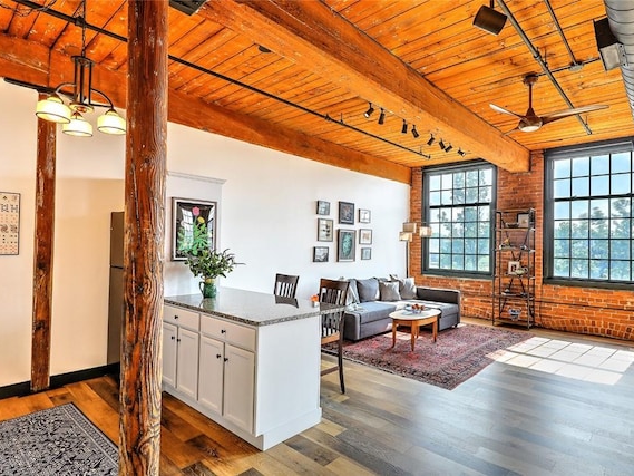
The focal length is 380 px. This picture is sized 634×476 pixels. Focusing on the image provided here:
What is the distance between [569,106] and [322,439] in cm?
452

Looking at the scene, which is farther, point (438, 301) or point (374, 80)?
point (438, 301)

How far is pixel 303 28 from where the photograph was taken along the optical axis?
268 cm

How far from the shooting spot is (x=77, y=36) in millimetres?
3500

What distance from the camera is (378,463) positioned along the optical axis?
251 cm

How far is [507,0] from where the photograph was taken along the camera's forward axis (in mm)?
2718

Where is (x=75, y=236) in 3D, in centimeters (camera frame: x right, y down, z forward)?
(-243, -1, 397)

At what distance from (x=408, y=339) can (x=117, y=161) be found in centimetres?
441

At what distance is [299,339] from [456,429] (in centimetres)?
141

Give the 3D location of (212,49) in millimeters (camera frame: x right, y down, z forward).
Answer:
(-964, -1742, 3592)

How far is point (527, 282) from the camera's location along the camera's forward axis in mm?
6828

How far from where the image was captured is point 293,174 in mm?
6078

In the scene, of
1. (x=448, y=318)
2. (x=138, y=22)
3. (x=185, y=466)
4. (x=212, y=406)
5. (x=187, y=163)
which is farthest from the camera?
(x=448, y=318)

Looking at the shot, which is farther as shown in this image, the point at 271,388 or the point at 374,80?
the point at 374,80

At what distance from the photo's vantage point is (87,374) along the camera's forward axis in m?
4.02

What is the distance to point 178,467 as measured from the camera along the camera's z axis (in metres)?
2.51

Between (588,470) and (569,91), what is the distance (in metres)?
3.78

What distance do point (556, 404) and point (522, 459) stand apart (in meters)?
1.19

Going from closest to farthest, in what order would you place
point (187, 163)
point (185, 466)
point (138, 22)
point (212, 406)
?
point (138, 22)
point (185, 466)
point (212, 406)
point (187, 163)

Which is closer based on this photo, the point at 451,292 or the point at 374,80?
the point at 374,80

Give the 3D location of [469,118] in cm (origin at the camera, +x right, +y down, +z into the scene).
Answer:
(198, -154, 489)

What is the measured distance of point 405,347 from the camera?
5.15m

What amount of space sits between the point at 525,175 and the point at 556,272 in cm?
183
